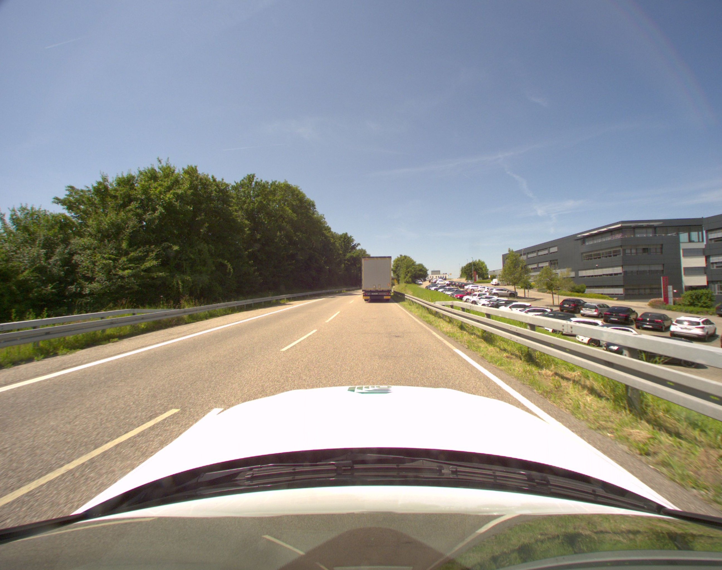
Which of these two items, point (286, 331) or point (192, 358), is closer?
point (192, 358)

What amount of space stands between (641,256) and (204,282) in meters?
65.6

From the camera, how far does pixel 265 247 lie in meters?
31.1

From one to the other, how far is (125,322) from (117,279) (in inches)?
269

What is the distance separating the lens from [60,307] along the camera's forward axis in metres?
13.3

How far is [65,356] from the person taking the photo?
22.3 ft

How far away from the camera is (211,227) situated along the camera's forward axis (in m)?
22.3

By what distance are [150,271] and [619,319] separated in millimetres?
38739

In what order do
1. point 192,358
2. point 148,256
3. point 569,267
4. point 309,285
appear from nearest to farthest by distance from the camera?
point 192,358 < point 148,256 < point 309,285 < point 569,267

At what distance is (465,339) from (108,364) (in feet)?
27.1

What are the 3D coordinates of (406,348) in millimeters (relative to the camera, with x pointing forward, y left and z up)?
(6406, -951, -1531)

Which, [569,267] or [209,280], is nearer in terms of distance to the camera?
[209,280]

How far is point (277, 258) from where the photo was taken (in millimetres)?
33670

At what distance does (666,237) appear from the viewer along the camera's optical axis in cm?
4660

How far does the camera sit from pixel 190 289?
18736 mm

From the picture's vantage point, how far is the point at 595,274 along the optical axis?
5298cm

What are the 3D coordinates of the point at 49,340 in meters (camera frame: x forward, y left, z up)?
(7.47, 8.73, -1.55)

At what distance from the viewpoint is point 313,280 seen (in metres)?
51.9

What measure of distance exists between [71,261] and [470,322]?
1987cm

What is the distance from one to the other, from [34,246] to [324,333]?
52.1 feet

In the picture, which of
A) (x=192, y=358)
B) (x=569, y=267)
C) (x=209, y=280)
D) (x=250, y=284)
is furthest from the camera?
(x=569, y=267)

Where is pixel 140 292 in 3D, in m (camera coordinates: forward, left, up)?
(15.43, 12.87, -0.54)

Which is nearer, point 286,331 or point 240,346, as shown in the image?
point 240,346
